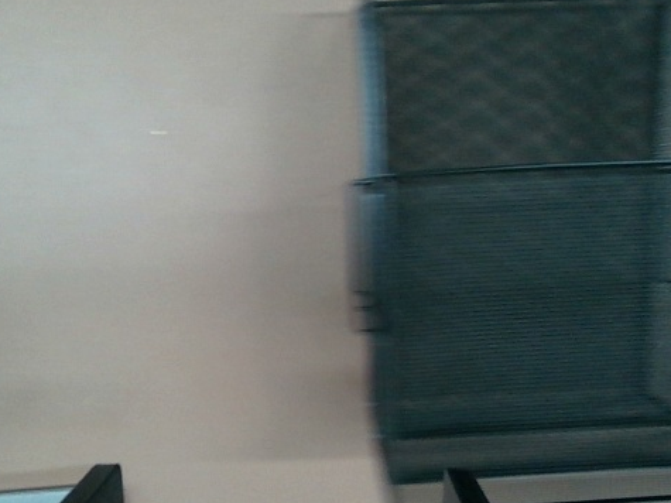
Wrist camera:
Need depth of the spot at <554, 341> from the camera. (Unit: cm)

roughly 45.9 centimetres

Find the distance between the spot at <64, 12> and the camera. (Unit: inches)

roughly 16.6 inches

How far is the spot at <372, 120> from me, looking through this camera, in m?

roughly 0.325 metres

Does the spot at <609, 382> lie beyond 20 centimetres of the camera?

yes

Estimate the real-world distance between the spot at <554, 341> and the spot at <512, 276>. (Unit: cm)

roughly 6.8 centimetres

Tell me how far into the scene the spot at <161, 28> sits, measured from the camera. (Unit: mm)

roughly 427 millimetres

